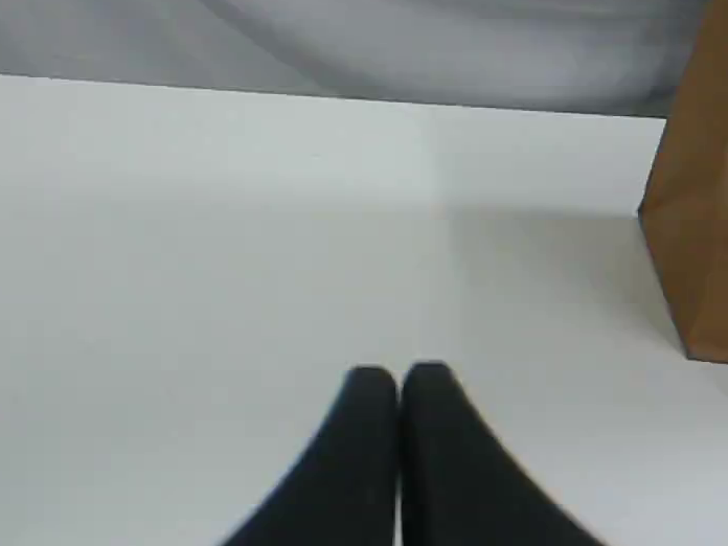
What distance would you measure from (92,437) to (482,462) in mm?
298

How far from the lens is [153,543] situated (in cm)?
32.4

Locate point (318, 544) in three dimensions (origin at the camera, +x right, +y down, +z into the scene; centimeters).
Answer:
(-0.4, 2.1, 7.7)

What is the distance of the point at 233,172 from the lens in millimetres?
563

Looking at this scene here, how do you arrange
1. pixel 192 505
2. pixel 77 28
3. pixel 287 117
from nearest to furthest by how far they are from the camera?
pixel 192 505 → pixel 287 117 → pixel 77 28

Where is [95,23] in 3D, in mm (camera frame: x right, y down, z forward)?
(-357, -333, 1248)

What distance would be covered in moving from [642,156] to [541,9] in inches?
28.02

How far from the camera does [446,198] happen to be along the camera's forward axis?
0.55 meters

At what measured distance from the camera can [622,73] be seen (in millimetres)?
1300

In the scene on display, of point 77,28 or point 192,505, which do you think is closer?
point 192,505

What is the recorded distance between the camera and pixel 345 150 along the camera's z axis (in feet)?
1.95

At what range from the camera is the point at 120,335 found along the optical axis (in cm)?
41.8

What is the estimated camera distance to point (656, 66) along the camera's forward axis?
1.29m

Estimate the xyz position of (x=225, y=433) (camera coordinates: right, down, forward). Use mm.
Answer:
(-53, 62, 371)

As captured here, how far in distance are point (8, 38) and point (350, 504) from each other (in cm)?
129.2

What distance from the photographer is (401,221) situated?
523mm

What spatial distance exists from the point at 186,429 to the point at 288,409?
0.04 meters

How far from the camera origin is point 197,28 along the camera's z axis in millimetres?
1265

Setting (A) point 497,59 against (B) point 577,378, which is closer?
(B) point 577,378

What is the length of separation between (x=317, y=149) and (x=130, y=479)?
29.4 centimetres

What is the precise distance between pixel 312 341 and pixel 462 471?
0.34 metres

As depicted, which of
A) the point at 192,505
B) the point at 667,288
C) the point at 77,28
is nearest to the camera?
the point at 192,505

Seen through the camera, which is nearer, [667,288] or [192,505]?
[192,505]
